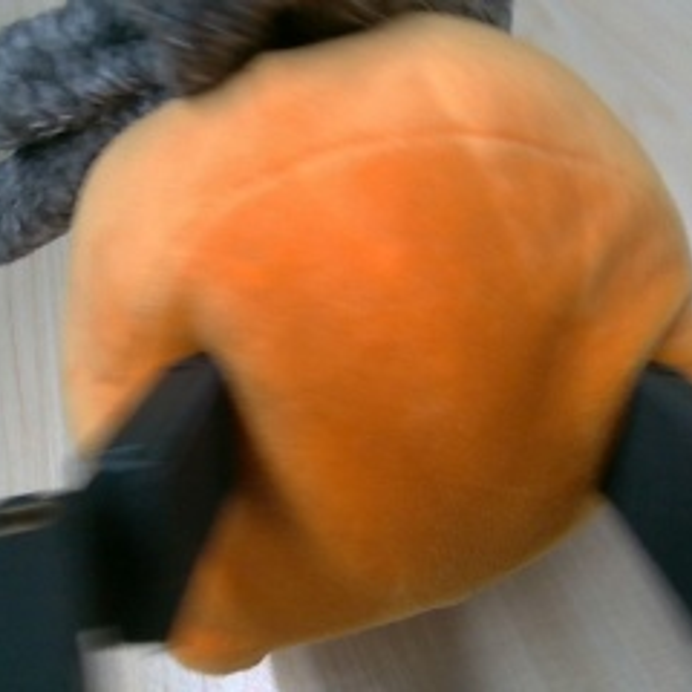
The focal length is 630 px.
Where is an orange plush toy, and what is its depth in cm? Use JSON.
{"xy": [379, 223], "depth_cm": 7.4}
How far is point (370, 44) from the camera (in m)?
0.10
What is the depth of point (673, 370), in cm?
8.7
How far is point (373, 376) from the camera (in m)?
0.08
